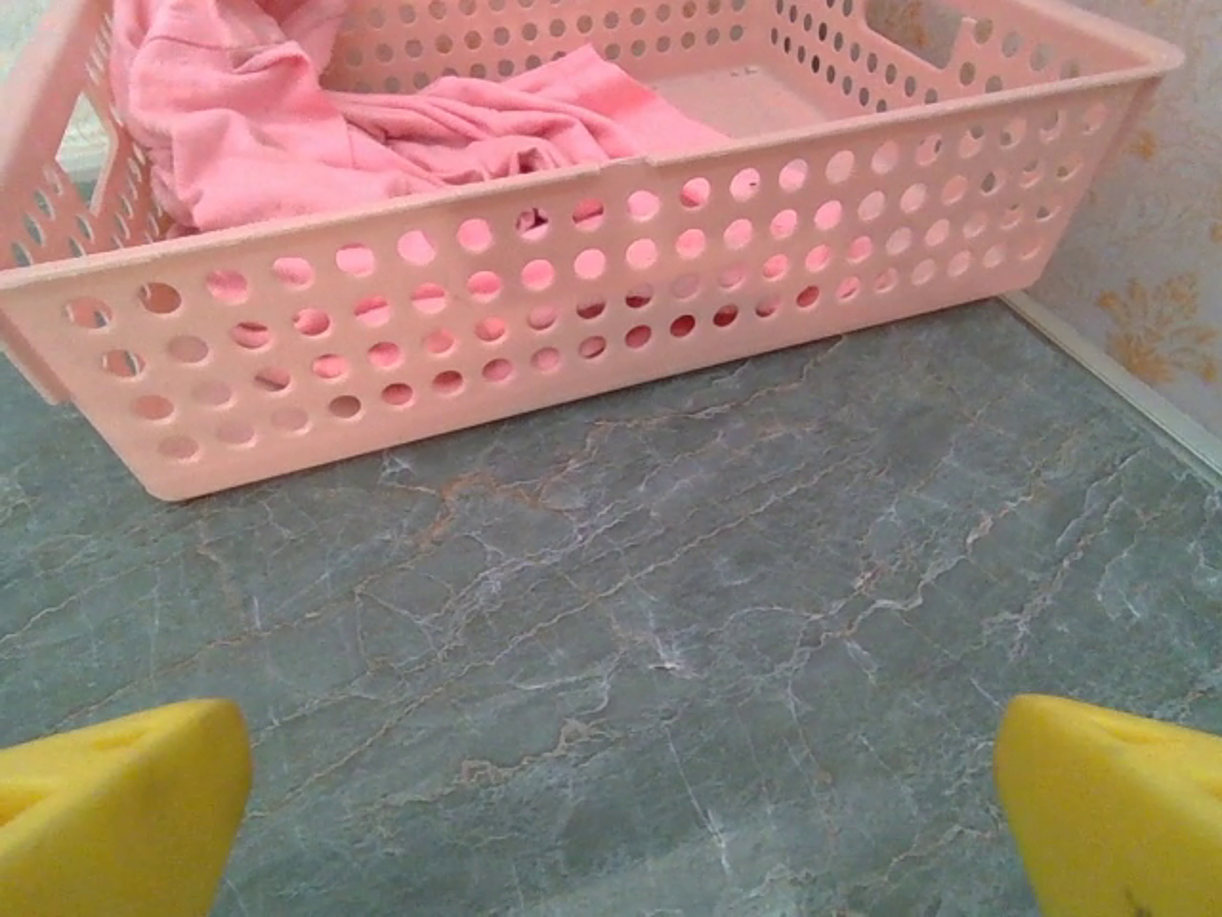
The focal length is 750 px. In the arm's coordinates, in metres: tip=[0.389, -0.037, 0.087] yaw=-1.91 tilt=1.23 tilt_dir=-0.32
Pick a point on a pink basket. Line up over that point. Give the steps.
Pink basket: at (892, 182)
Spot straight below the gripper: (637, 893)
Gap right in the image ≈ 0.079 m
Gap up in the image ≈ 0.169 m
Image right, in the arm's axes = (cos(yaw), sin(yaw)) = (cos(-1.91), sin(-1.91)) = (-0.333, -0.943)
Image up, in the arm's axes = (-sin(yaw), cos(yaw)) = (0.943, -0.333)
Move = gap right × image right + gap up × image up = 0.079 × (-0.333, -0.943) + 0.169 × (0.943, -0.333) = (0.133, -0.131) m
New position = tip + move = (0.389, -0.037) + (0.133, -0.131) = (0.522, -0.168) m
Distance to move = √(0.133² + (-0.131)²) = 0.187 m
Lined up before the move (within 0.02 m)? 0.187 ≥ 0.02, so no
